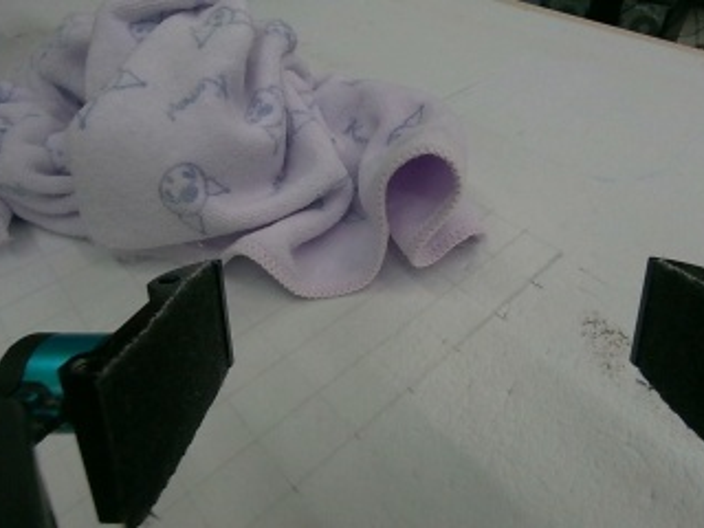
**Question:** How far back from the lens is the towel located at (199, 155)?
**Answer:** About 0.184 m.

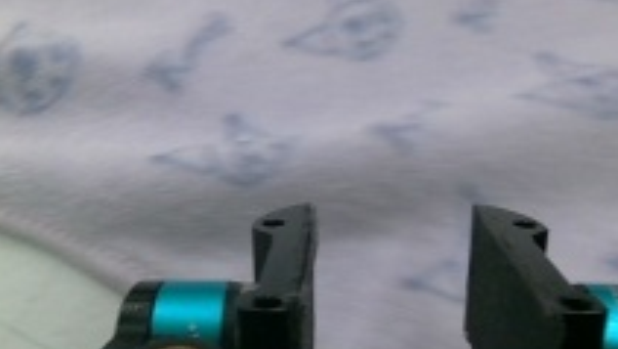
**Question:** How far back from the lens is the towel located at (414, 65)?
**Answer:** About 0.165 m.

